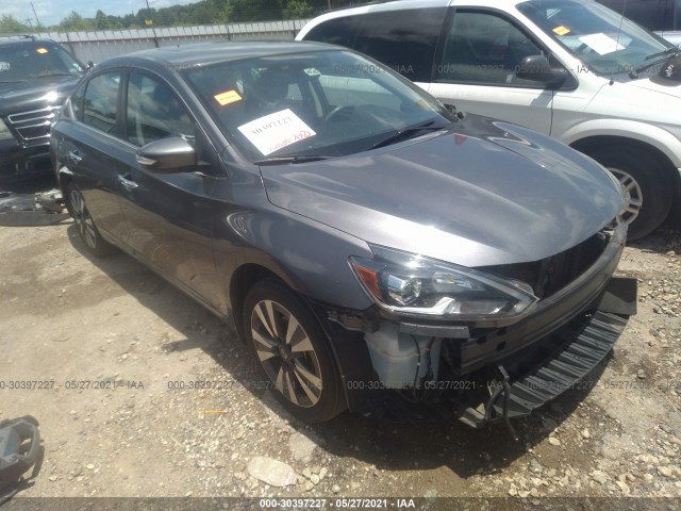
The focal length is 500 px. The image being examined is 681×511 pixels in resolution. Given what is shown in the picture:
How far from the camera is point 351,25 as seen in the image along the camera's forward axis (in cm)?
500

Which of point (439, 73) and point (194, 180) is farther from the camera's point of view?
point (439, 73)

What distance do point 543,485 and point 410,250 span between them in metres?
1.15

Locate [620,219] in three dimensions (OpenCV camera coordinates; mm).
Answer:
(1400, -178, 2494)

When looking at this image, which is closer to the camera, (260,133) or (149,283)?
(260,133)

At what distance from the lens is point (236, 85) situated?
8.75 feet

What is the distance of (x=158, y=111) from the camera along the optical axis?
2885 millimetres

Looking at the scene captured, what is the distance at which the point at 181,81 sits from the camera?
2666mm

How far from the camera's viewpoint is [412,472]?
2.15 meters

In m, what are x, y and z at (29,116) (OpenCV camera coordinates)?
(-3.90, -1.74, 6.26)

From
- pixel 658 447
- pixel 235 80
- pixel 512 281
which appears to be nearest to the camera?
pixel 512 281

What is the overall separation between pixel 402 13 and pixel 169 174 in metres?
3.08

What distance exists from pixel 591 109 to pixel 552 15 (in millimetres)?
938

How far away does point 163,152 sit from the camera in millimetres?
2357

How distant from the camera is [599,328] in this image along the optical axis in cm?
239

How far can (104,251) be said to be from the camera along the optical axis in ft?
14.3

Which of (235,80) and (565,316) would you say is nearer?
(565,316)

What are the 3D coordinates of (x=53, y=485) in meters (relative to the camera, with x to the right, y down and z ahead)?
(-1.31, 1.05, 2.28)

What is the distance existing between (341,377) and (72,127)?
127 inches

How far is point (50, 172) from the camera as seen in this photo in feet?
21.6

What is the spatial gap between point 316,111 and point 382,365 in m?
1.52

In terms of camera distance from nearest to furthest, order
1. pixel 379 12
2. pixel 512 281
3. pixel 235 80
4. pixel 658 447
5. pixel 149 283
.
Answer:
pixel 512 281, pixel 658 447, pixel 235 80, pixel 149 283, pixel 379 12

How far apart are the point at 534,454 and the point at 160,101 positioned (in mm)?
2654
